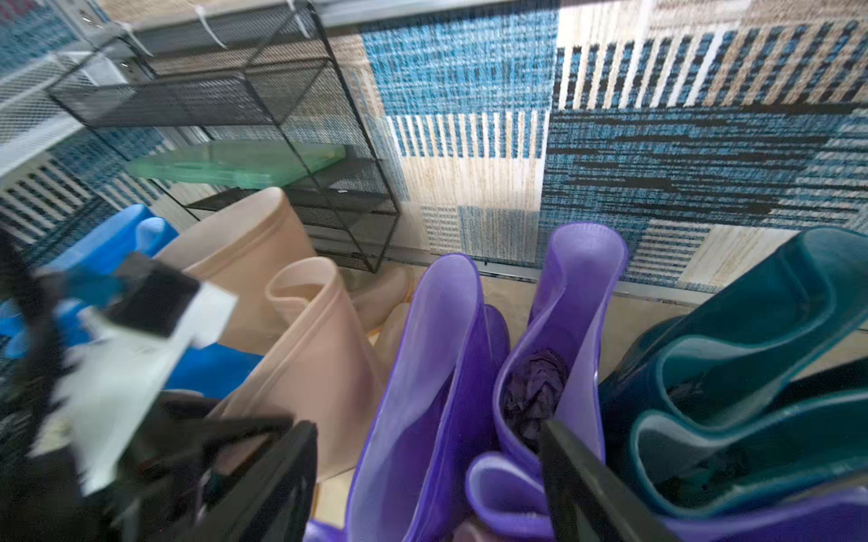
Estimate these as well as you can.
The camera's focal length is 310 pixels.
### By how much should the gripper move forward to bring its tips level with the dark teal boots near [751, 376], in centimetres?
6.0 cm

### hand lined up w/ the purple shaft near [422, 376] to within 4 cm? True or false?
false

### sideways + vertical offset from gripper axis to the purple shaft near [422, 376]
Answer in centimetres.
left by 0.6 cm / down by 6.7 cm

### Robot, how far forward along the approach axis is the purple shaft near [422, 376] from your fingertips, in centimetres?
9.4 cm

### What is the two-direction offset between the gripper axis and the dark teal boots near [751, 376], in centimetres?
right by 17.0 cm / down by 3.2 cm

